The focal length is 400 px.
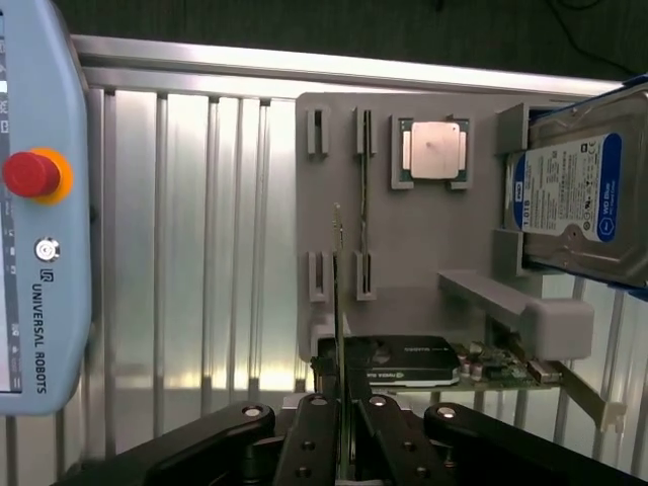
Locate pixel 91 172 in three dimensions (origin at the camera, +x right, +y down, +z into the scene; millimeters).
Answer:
(-180, -58, 307)

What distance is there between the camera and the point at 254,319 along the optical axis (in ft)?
1.077

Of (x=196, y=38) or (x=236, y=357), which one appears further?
(x=196, y=38)

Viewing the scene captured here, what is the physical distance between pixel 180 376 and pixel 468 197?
10.94 inches

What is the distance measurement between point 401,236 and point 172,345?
20.7cm

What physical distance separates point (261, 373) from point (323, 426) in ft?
0.834

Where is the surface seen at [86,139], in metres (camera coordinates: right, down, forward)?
(-0.161, -0.074, 0.269)

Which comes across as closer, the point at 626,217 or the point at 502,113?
the point at 626,217

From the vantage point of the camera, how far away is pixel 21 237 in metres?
0.268

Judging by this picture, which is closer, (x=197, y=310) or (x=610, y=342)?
(x=197, y=310)

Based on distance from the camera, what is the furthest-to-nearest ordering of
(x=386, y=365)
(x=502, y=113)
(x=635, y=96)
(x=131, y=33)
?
(x=131, y=33)
(x=502, y=113)
(x=386, y=365)
(x=635, y=96)

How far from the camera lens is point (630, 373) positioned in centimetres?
36.0

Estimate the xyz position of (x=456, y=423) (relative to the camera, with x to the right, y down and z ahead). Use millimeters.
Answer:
(32, 43, 96)

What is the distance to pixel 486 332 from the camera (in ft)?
1.085

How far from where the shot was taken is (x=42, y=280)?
0.272 metres

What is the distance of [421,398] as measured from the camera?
34.7cm

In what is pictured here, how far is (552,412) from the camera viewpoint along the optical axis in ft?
1.180

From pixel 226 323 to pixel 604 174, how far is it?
278 millimetres

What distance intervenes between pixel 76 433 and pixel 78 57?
30.3cm

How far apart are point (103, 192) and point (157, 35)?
975 mm

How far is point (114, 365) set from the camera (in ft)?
1.065

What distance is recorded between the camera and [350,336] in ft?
1.007

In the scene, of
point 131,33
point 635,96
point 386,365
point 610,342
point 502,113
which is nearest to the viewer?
point 635,96
